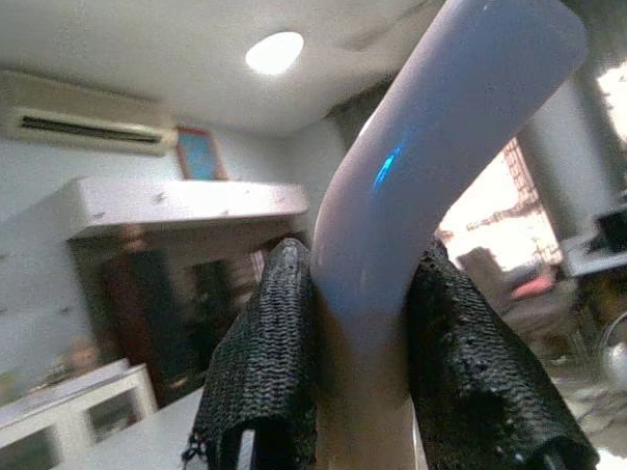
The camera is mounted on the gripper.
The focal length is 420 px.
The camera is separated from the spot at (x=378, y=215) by 2.7 inches.
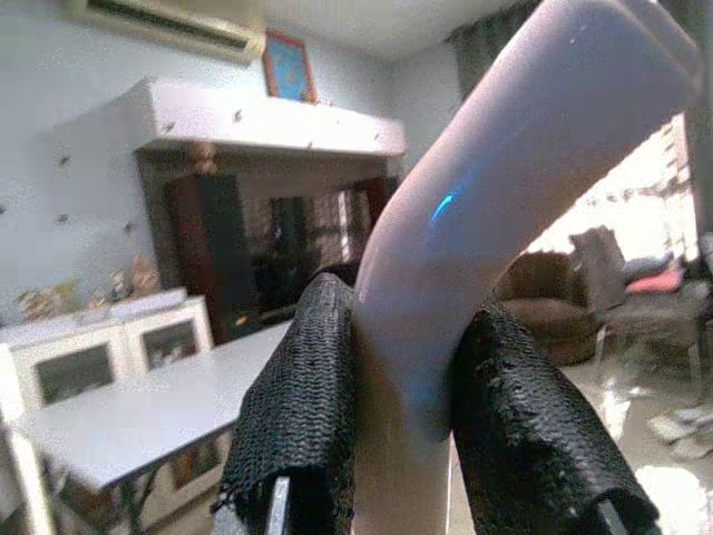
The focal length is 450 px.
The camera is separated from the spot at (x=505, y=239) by 2.7 inches.
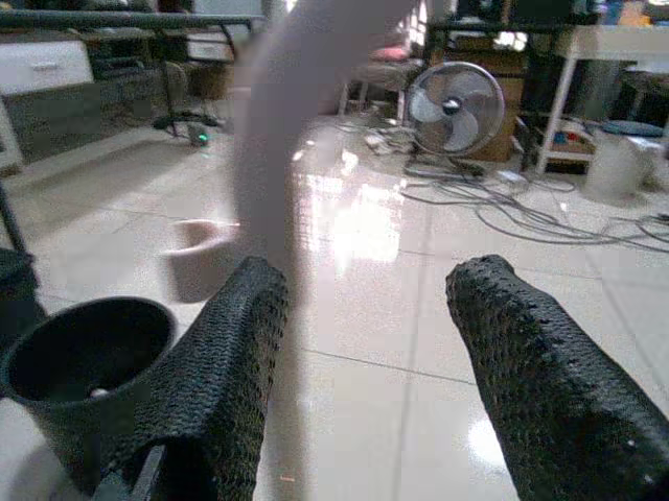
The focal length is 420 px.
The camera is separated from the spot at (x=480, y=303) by 3.3 inches.
